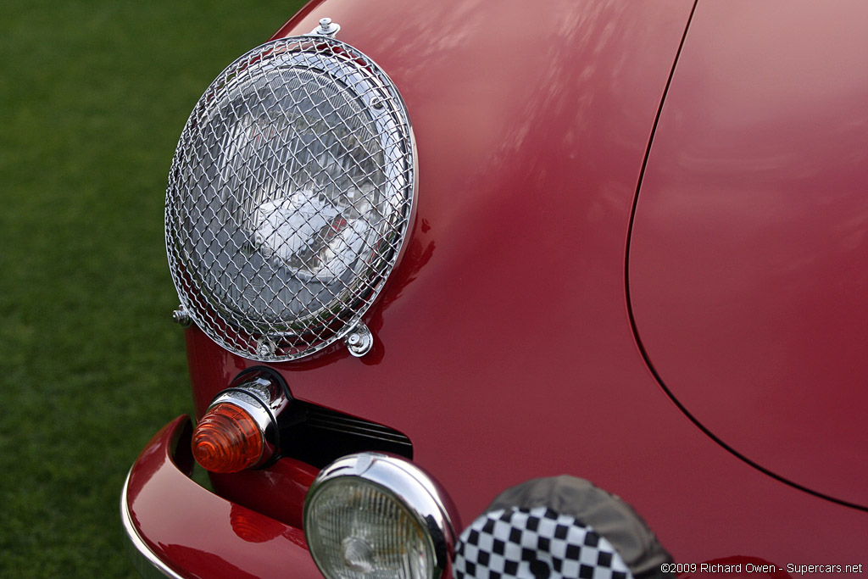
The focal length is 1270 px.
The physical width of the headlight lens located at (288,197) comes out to 195 mm.
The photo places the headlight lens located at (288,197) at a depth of 750 mm.
